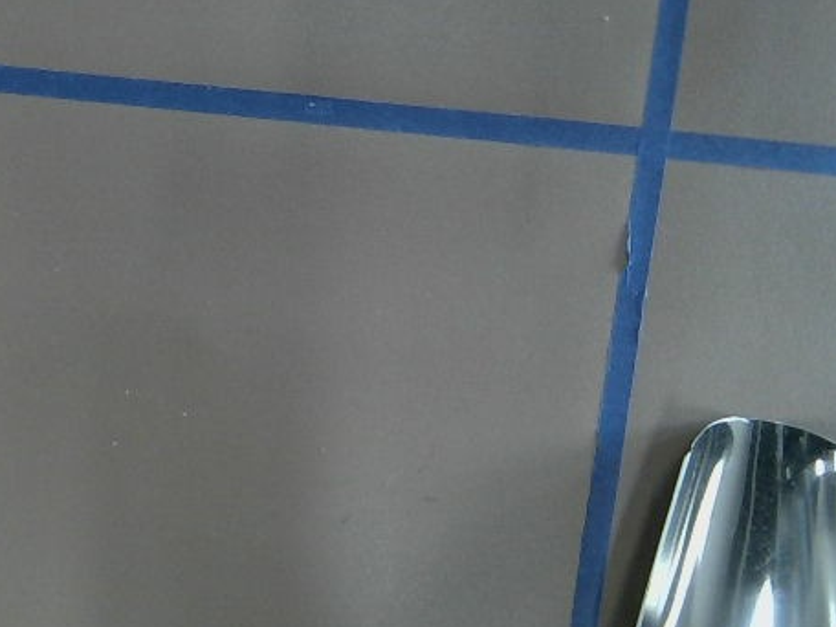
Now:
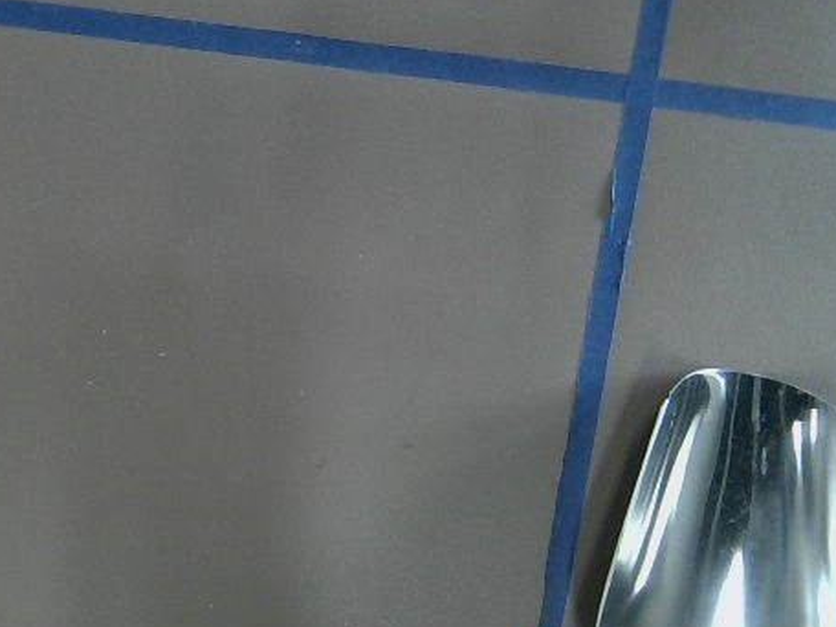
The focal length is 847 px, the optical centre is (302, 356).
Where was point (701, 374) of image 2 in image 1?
[724, 423]
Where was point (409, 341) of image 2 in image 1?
[429, 396]
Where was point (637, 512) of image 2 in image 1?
[663, 560]
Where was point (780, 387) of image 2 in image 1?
[801, 435]
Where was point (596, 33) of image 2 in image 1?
[608, 88]
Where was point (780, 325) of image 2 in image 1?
[799, 371]
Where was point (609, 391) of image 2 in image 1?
[630, 440]
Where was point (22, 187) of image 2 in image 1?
[43, 253]
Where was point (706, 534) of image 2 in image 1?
[732, 581]
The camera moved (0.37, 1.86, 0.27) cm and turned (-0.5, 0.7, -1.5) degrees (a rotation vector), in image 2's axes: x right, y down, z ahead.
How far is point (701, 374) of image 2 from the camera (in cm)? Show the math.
Same point in image 1: (724, 423)
Lens distortion: small
With the camera's turn undone = (724, 423) rotated by (0.5, -0.7, 1.5) degrees = (709, 426)
Parallax in y = 426 - 374 = 52 px
Pixels from centre = 426 - 356 = 70 px
Depth = (focal length * move down - pixels from centre * move ahead) / parallax = (847 * 1.86 - 70 * 0.27) / 52 = (1575.42 - 18.9) / 52 = 1556.52 / 52 = 29.9 cm
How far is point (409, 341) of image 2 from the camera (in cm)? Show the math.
Same point in image 1: (429, 396)
Lens distortion: small
With the camera's turn undone = (429, 396) rotated by (0.5, -0.7, 1.5) degrees = (417, 392)
Parallax in y = 392 - 341 = 51 px
Pixels from centre = 392 - 356 = 36 px
Depth = (focal length * move down - pixels from centre * move ahead) / parallax = (847 * 1.86 - 36 * 0.27) / 51 = (1575.42 - 9.72) / 51 = 1565.7 / 51 = 30.7 cm
